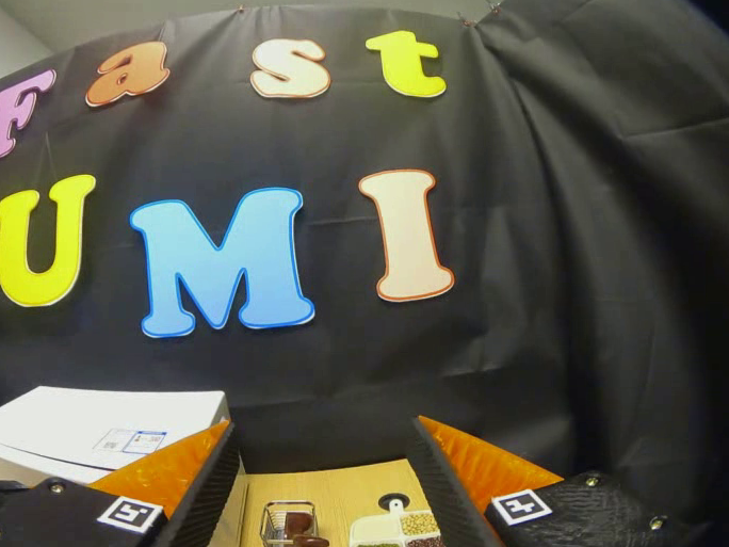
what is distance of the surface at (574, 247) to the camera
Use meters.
0.653 m.
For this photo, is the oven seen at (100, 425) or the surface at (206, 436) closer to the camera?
The surface at (206, 436).
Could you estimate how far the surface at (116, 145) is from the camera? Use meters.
0.543 m.
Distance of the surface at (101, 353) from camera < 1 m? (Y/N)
Y.
